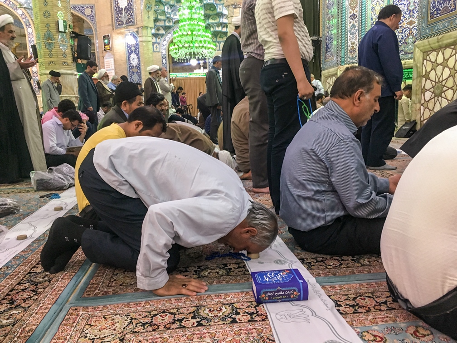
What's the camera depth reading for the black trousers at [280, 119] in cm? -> 296
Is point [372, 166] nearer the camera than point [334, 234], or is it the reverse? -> point [334, 234]
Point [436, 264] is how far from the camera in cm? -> 191
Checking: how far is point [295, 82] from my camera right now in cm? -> 293
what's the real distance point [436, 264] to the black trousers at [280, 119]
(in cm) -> 132
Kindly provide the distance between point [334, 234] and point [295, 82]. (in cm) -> 93
